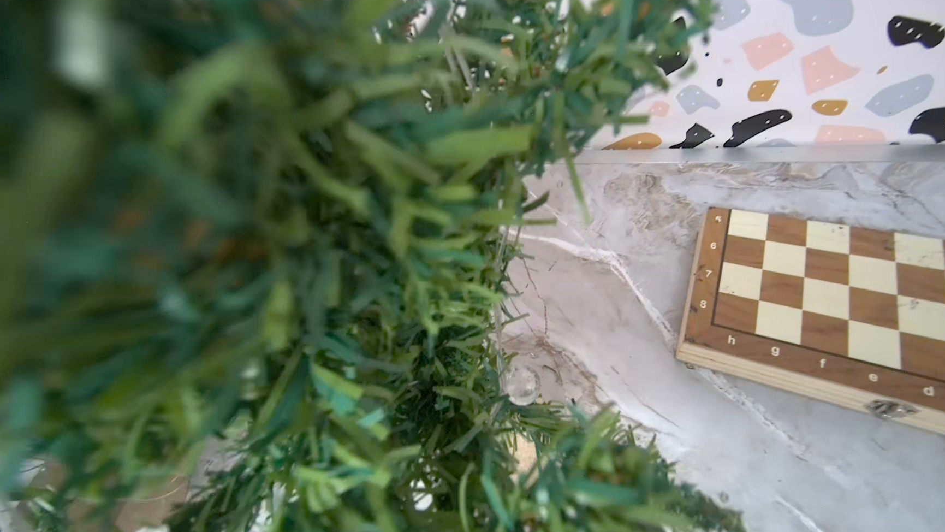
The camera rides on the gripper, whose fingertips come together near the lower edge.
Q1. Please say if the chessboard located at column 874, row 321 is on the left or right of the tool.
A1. right

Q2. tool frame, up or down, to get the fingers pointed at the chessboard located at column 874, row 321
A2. down

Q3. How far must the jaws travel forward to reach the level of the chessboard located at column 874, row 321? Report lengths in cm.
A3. 14.9cm

